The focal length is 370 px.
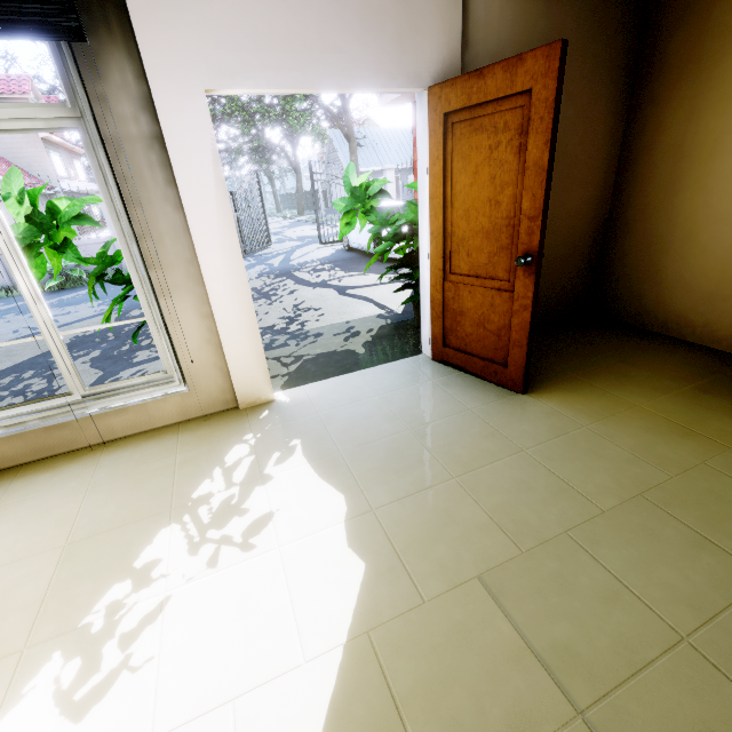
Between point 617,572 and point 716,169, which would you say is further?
point 716,169

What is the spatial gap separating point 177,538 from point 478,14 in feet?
12.6

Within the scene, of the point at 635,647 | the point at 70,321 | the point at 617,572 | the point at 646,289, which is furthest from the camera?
the point at 70,321

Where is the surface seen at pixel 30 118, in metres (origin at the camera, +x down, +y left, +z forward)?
(-1.33, 1.80, 1.96)

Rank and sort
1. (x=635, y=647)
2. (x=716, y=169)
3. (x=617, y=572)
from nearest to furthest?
(x=635, y=647), (x=617, y=572), (x=716, y=169)

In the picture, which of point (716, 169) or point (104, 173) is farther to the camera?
point (716, 169)

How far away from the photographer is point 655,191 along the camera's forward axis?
3299 mm

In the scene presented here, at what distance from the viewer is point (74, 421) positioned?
2555 mm

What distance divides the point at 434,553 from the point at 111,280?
3.01m

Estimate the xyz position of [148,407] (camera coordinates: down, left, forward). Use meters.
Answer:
(0.31, 1.61, 2.71)

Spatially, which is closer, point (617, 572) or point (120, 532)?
point (617, 572)

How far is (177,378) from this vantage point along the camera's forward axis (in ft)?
8.81

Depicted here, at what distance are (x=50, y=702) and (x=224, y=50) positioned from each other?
3.10 meters

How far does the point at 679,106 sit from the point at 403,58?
2384 millimetres

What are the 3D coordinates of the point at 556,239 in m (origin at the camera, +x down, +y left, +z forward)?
(-1.24, -1.87, 3.60)

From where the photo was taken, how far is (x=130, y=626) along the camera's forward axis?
4.86ft

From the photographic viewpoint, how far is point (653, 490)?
1864 millimetres

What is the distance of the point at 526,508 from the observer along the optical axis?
183cm

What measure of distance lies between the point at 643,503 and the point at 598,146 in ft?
10.6

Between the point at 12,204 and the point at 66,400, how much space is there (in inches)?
57.1

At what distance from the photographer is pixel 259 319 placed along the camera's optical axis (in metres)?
6.29

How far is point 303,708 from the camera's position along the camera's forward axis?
120 cm

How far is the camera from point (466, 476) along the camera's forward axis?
206cm
